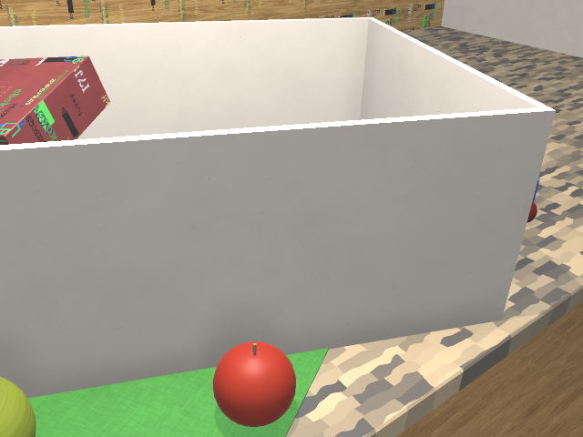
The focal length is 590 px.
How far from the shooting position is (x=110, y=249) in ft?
1.438

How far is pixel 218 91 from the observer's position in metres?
0.803

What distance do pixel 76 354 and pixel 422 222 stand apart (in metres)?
0.307

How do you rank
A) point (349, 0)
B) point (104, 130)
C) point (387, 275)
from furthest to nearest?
point (349, 0)
point (104, 130)
point (387, 275)

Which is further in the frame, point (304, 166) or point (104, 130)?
point (104, 130)

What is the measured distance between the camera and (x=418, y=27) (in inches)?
72.25

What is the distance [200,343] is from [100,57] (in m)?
0.424

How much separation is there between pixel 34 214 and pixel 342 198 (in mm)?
229

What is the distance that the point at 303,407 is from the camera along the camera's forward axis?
19.11 inches

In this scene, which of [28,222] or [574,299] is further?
[574,299]

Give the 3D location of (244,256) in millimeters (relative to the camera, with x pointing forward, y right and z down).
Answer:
(473, -38, 30)

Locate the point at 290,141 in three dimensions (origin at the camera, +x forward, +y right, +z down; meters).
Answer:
(0.434, -0.001, -0.057)

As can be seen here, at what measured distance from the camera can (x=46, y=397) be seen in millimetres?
485

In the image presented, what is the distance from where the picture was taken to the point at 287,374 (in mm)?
448

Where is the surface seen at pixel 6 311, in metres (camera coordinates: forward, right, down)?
(0.440, -0.213, 0.070)

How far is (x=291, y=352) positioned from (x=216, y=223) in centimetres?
15.8

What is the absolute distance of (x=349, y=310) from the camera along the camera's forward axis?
1.743 feet

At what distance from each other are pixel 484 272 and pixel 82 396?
374 mm

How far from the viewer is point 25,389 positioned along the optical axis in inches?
18.85

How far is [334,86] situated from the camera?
0.844 meters

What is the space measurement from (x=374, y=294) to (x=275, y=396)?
14.3 centimetres

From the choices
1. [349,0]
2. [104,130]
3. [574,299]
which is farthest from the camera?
[349,0]
